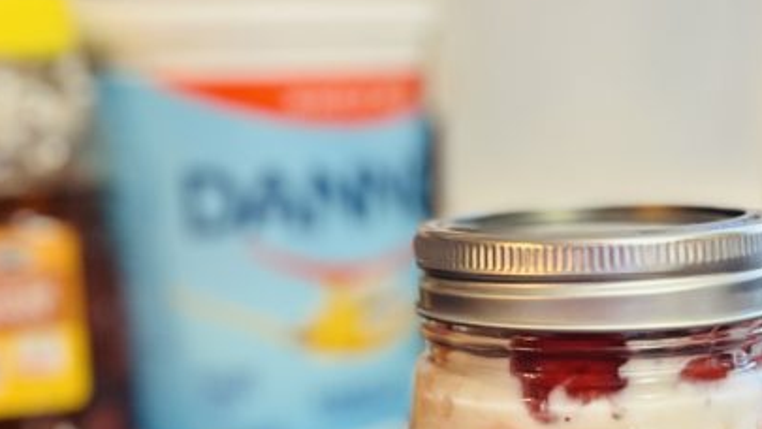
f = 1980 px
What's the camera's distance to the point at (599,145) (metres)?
around 0.639 m
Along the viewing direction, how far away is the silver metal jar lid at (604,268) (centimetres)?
around 39.7 cm
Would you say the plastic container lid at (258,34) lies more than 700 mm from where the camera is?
no
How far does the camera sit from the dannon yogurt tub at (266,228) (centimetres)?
around 54.5 cm
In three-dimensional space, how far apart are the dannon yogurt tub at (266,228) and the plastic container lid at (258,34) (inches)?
around 2.1 in
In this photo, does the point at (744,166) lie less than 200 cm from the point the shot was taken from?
yes
